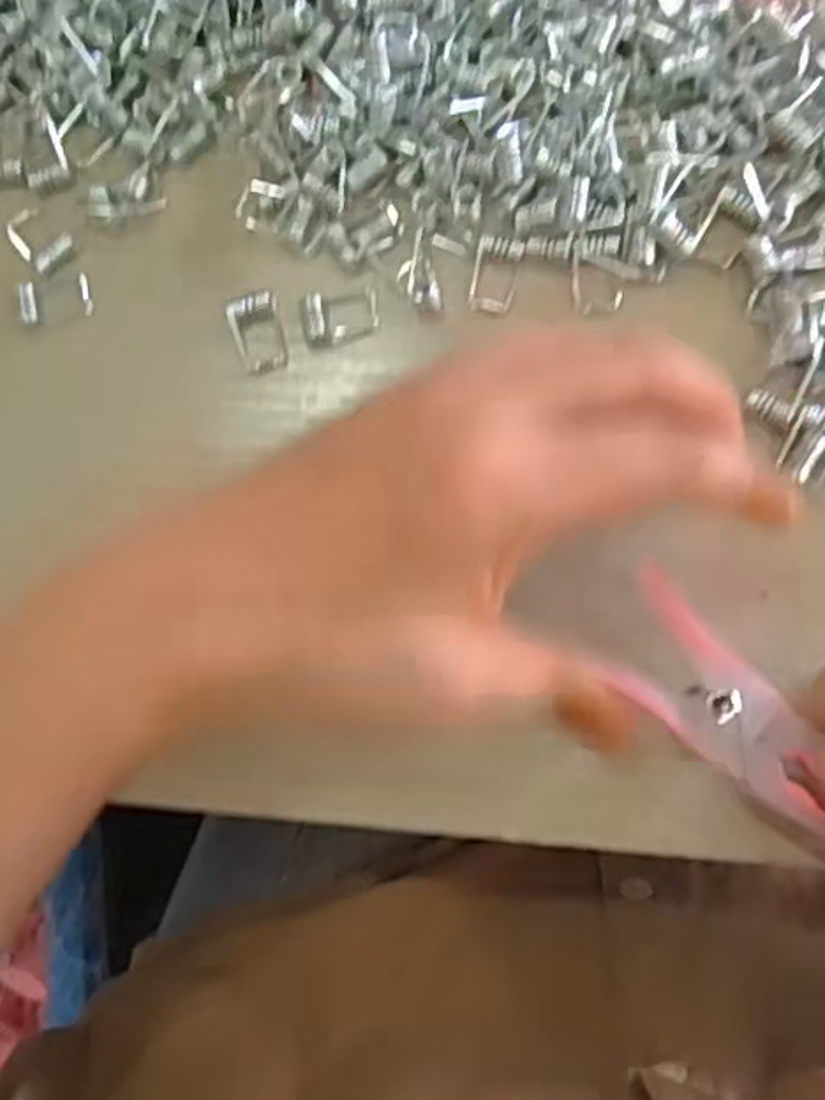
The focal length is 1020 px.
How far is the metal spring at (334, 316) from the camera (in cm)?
30.4
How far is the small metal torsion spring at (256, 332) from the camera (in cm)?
30.6
